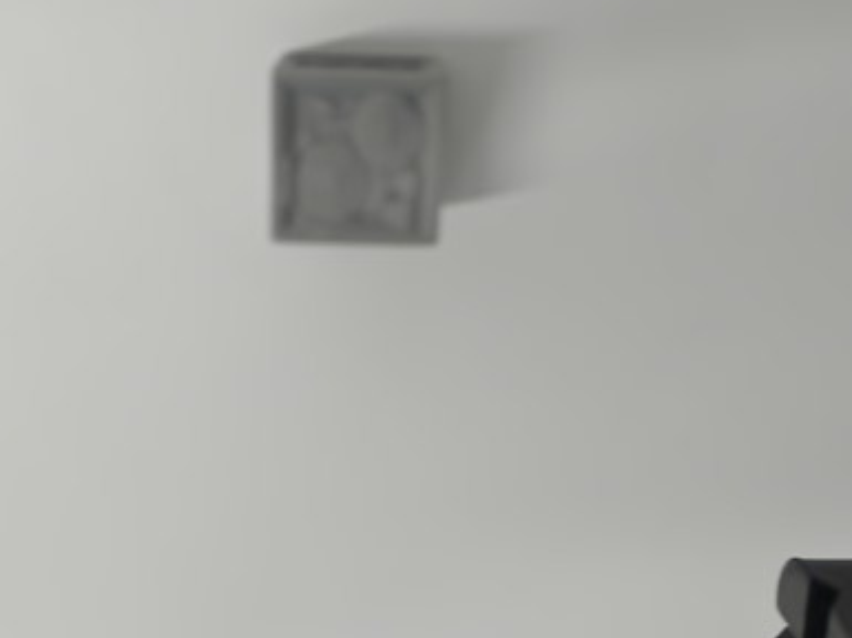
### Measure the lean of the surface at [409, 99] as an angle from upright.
86 deg

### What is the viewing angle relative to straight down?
18 deg

